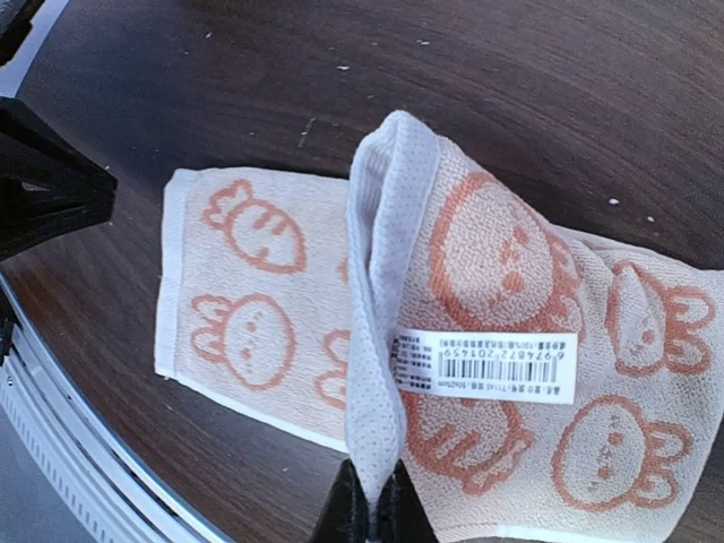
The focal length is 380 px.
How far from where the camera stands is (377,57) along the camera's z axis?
19.3 centimetres

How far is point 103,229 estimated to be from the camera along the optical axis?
238mm

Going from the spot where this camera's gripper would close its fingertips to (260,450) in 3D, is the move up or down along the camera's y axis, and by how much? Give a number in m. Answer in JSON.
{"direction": "down", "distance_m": 0.045}

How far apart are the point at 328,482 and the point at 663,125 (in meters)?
0.259

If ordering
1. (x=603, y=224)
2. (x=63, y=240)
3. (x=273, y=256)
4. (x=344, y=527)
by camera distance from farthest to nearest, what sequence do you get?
(x=63, y=240) > (x=273, y=256) > (x=603, y=224) > (x=344, y=527)

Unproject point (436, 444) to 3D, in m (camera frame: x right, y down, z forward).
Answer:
(0.021, 0.054, 0.109)

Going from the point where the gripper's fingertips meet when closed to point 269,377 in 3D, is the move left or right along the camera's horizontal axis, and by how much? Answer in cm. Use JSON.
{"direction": "left", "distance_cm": 5.0}

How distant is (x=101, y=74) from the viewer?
26.4 cm

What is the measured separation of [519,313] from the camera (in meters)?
0.101

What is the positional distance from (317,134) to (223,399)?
15.3cm

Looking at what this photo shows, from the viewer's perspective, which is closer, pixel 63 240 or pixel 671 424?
pixel 671 424

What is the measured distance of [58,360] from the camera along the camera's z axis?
244mm

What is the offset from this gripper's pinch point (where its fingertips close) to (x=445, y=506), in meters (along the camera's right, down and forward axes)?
(0.024, 0.025, 0.018)

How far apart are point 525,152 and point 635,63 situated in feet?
0.306

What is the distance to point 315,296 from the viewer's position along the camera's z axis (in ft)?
0.594

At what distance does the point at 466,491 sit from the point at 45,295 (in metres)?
0.352

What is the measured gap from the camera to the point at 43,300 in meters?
0.256

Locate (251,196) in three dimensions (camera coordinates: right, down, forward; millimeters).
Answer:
(-59, -37, 186)

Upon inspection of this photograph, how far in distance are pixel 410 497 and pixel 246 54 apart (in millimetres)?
255

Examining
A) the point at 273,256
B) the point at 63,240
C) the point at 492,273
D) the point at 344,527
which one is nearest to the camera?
the point at 344,527

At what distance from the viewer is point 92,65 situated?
0.893ft

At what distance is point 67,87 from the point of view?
0.281m

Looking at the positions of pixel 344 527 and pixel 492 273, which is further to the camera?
pixel 492 273

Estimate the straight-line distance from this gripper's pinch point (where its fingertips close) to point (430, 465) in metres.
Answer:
0.026

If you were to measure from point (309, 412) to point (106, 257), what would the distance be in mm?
187

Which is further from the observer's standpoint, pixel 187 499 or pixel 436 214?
pixel 187 499

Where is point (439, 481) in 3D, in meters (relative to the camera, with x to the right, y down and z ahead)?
(0.023, 0.069, 0.110)
